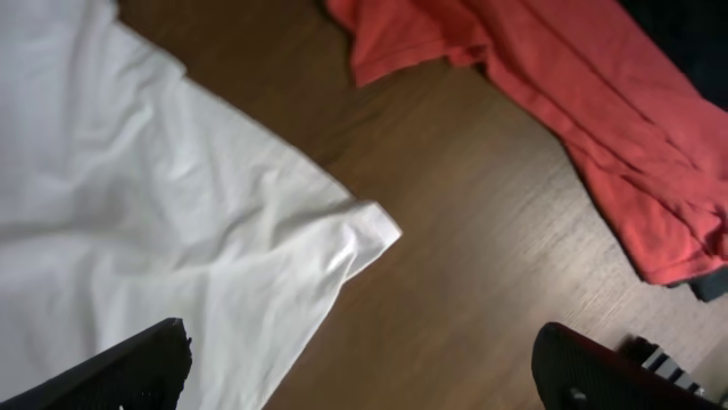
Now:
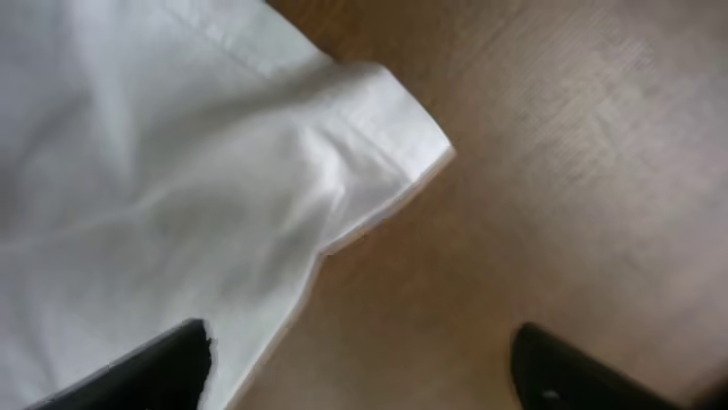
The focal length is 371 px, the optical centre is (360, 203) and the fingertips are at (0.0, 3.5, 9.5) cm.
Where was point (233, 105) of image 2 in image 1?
[314, 214]
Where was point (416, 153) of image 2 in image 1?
[386, 235]
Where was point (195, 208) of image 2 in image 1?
[288, 261]
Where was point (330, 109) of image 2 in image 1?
[353, 216]
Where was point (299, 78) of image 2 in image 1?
[341, 204]
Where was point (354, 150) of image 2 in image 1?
[362, 233]
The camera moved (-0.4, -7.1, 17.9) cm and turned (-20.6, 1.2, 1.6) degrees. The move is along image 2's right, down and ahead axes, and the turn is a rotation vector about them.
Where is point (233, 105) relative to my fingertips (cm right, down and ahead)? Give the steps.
Match in image 1: (314, 214)
Lens distortion: small
Corrected for the turn = (314, 214) rotated by (20.6, -1.2, -1.6) degrees = (302, 77)
Parallax in x = 302 − 233 = 69 px
Pixels from centre = 302 − 360 = -58 px
Depth = (focal length × move right − pixels from centre × move ahead) ÷ parallax = (371 × (-0.4) − (-58) × 17.9) ÷ 69 = (-148.4 − (-1038.2)) ÷ 69 = 889.8 ÷ 69 = 12.9 cm
Right of the camera = (x − centre x) × depth ÷ focal length = (233 − 360) × 12.9 ÷ 371 = -4.4 cm
Down from the camera = (y − centre y) × depth ÷ focal length = (105 − 203) × 12.9 ÷ 371 = -3.4 cm
From the fingertips = (right, down, depth) − fingertips = (-4.4, -3.4, 12.9) − (0.0, 3.5, 9.5) = (-4.4, -6.9, 3.4) cm
Between the fingers? no
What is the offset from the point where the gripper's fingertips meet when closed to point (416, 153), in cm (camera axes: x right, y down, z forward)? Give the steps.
Match in image 1: (386, 235)
Lens distortion: small
Corrected for the turn = (386, 235) rotated by (20.6, -1.2, -1.6) degrees = (378, 98)
Parallax in y = 98 − 153 = -55 px
Pixels from centre = 98 − 203 = -105 px
Depth = (focal length × move down − pixels from centre × move ahead) ÷ parallax = (371 × (-7.1) − (-105) × 17.9) ÷ (-55) = (-2634.1 − (-1879.5)) ÷ (-55) = -754.6 ÷ (-55) = 13.7 cm
Right of the camera = (x − centre x) × depth ÷ focal length = (416 − 360) × 13.7 ÷ 371 = 2.1 cm
Down from the camera = (y − centre y) × depth ÷ focal length = (153 − 203) × 13.7 ÷ 371 = -1.8 cm
From the fingertips = (right, down, depth) − fingertips = (2.1, -1.8, 13.7) − (0.0, 3.5, 9.5) = (2.1, -5.3, 4.2) cm
Between the fingers? no
